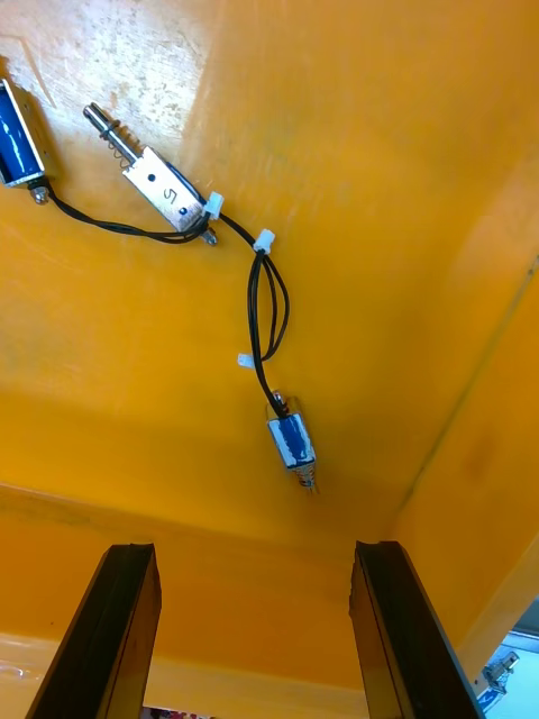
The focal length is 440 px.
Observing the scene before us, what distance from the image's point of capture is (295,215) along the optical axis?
17.5cm

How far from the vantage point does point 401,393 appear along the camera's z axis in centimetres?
20.6

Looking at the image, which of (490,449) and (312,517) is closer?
(490,449)

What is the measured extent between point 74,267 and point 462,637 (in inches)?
8.43

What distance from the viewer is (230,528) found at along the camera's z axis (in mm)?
230

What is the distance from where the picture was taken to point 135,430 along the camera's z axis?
206mm

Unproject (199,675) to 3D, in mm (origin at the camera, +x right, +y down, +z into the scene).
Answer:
(-24, 130, 173)

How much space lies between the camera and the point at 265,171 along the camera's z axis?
0.168 m

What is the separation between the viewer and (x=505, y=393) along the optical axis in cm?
18.7

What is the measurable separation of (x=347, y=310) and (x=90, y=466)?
141 millimetres

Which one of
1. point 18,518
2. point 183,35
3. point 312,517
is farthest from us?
point 312,517

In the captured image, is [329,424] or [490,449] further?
[329,424]

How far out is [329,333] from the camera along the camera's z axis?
0.635 ft

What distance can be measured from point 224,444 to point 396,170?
14.1 centimetres

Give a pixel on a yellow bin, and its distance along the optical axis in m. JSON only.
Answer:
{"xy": [393, 169], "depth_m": 0.171}

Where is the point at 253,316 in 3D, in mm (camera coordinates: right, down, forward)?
(-2, -13, 181)

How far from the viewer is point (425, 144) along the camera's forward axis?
0.168m

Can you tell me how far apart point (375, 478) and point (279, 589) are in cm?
7.2
